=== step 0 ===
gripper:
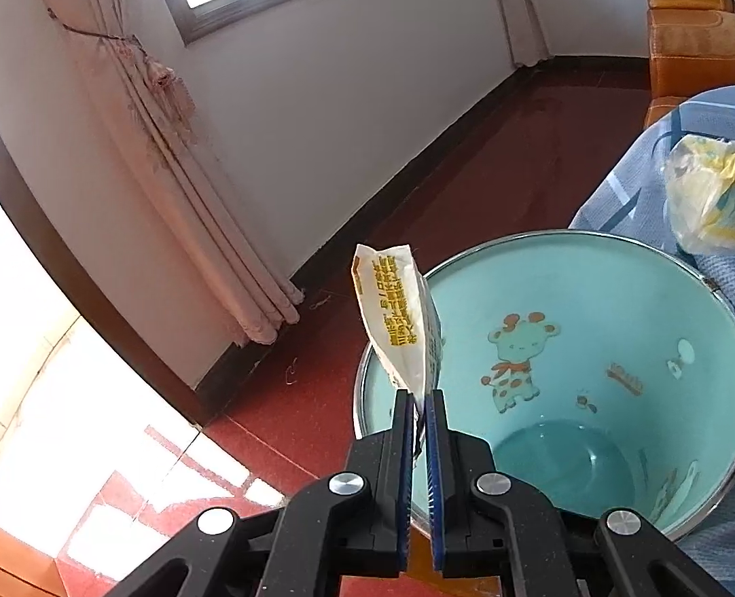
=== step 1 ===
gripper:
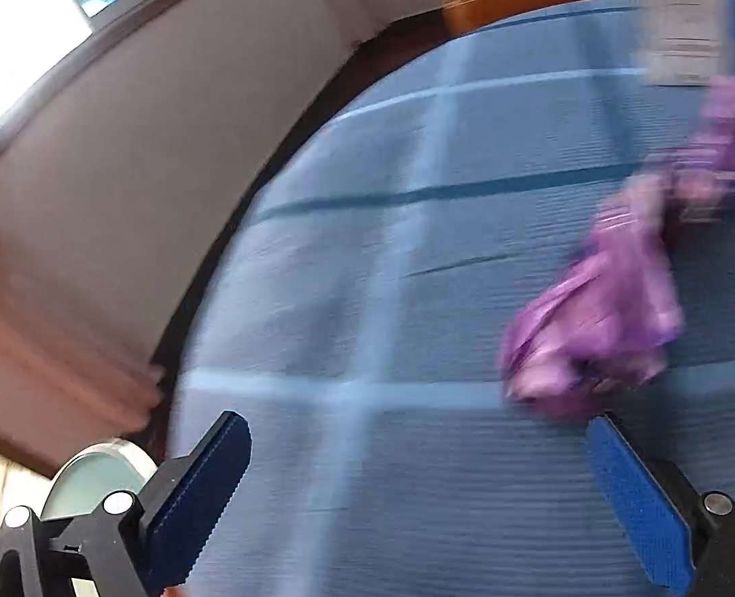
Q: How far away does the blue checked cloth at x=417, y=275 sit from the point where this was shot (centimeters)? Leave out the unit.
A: 16.6
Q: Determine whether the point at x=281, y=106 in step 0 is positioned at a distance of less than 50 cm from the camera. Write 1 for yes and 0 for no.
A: 0
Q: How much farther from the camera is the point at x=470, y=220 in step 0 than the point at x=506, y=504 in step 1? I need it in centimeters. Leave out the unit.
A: 129.3
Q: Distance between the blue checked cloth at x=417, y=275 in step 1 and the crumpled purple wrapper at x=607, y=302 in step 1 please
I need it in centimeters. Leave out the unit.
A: 8.3
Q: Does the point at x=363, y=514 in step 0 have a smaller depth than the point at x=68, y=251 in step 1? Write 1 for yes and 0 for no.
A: 1
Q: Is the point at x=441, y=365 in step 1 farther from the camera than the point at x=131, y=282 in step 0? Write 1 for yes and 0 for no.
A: 0
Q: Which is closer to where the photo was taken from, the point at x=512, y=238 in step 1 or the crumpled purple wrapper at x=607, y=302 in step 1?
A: crumpled purple wrapper at x=607, y=302 in step 1
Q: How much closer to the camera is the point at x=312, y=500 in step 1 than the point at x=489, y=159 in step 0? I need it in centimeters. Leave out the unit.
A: 154.5
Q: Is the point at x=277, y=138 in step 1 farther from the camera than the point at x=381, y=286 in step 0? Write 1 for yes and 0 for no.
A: 1
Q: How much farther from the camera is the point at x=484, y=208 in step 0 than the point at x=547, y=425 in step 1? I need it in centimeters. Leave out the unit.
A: 131.0
